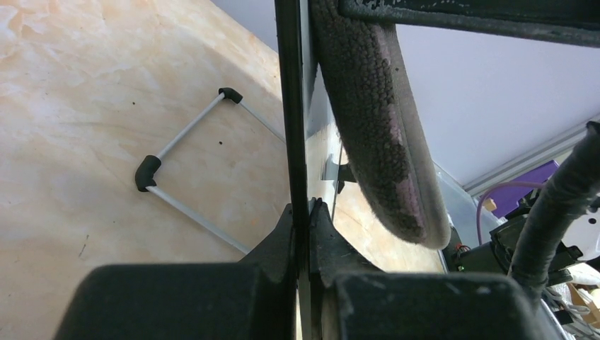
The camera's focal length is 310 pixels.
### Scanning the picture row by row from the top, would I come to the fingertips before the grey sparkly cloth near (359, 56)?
no

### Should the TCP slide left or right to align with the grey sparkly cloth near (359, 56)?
right

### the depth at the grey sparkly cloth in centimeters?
approximately 9 cm

